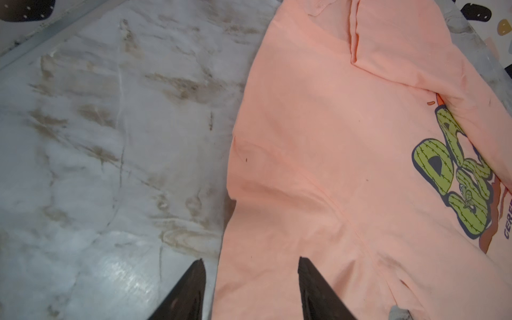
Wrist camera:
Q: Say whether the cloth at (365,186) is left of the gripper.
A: no
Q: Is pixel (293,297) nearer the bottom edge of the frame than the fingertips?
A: yes
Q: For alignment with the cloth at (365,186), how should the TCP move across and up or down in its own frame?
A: 0.133 m to the right, 0.023 m down
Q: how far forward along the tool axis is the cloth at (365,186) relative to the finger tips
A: approximately 0.114 m
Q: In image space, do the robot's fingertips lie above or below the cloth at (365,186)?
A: below
